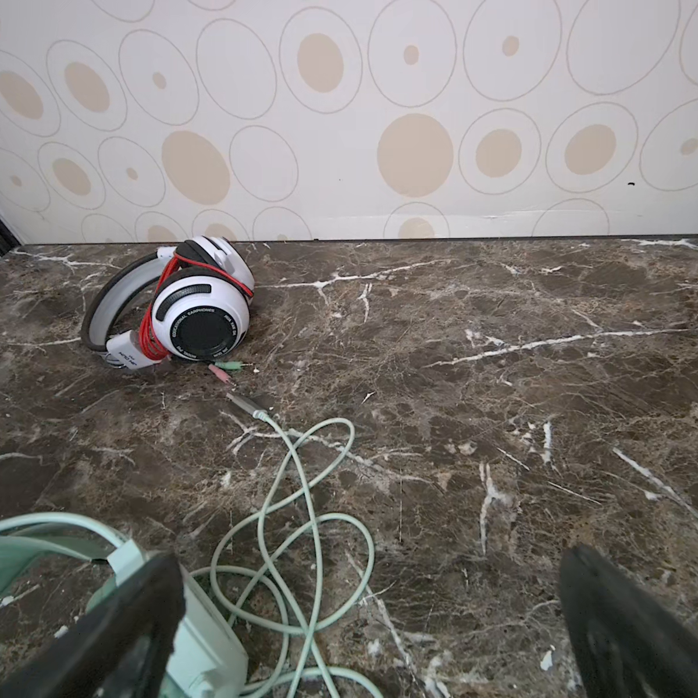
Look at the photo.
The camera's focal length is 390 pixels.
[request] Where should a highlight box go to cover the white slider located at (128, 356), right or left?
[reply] Left
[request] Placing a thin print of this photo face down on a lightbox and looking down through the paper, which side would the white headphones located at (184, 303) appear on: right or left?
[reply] Right
